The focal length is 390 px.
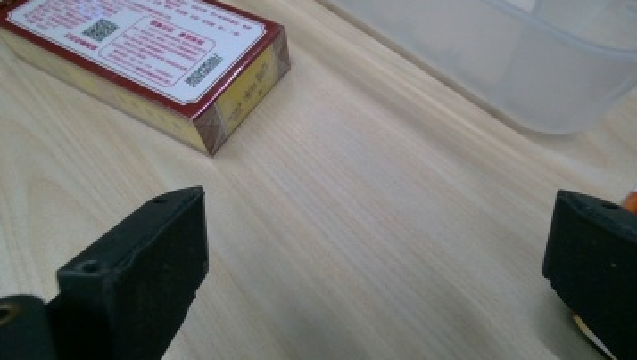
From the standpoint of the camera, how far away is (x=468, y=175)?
0.145 metres

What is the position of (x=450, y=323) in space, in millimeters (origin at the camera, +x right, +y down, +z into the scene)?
(41, 45, 119)

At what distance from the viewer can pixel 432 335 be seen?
0.118 metres

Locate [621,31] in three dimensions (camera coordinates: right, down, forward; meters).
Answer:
(0.148, -0.073, 0.180)

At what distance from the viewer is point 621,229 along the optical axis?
0.068 metres

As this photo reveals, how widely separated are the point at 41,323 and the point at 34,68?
0.597 feet

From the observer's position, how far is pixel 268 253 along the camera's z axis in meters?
0.134

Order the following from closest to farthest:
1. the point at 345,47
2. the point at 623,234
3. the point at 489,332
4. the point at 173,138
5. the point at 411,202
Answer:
the point at 623,234
the point at 489,332
the point at 411,202
the point at 173,138
the point at 345,47

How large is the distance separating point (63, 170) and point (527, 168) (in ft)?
0.596

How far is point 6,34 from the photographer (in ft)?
0.561

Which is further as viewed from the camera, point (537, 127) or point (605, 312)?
point (537, 127)

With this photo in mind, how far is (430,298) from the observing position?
123 mm

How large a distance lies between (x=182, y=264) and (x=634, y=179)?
16.0cm

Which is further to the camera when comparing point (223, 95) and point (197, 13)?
point (197, 13)

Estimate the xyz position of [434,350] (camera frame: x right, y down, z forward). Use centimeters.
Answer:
(3.5, 5.1, 11.5)

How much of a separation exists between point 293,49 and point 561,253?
0.146 meters

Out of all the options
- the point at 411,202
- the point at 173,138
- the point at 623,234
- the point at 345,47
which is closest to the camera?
the point at 623,234

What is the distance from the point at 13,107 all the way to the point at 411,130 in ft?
0.570

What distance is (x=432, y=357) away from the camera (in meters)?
0.115

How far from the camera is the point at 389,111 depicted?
163 millimetres

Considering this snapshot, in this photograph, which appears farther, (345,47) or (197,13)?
(345,47)

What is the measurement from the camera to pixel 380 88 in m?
0.170

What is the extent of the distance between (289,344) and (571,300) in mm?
78
